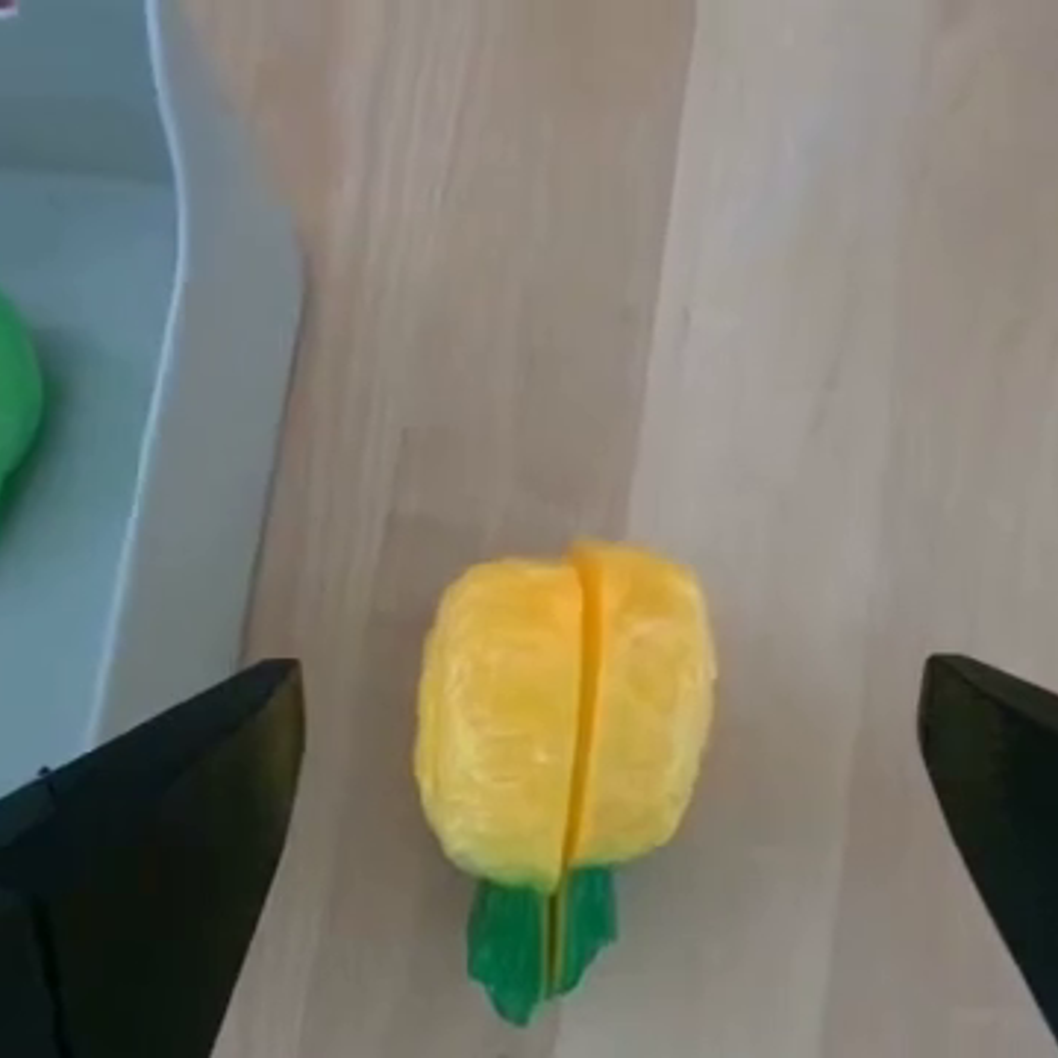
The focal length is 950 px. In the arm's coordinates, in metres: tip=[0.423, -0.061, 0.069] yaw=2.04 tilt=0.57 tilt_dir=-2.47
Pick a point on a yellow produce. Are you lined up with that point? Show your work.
Yellow produce: pixel (568, 715)
Going straight down, the gripper lands at: (618, 699)
Gap right in the image ~ -0.008 m
Gap up in the image ~ -0.002 m
Image right, in the arm's axes = (cos(yaw), sin(yaw)) = (cos(2.04), sin(2.04)) = (-0.452, 0.892)
Image up, in the arm's axes = (-sin(yaw), cos(yaw)) = (-0.892, -0.452)
Move = gap right * image right + gap up * image up = -0.008 * (-0.452, 0.892) + (-0.002) * (-0.892, -0.452) = (0.005, -0.006) m
Target = tip + move = (0.423, -0.061) + (0.005, -0.006) = (0.428, -0.067) m
Length of the move = sqrt(0.005**2 + (-0.006)**2) = 0.008 m
Lined up (within 0.02 m)? 0.008 < 0.02, so yes
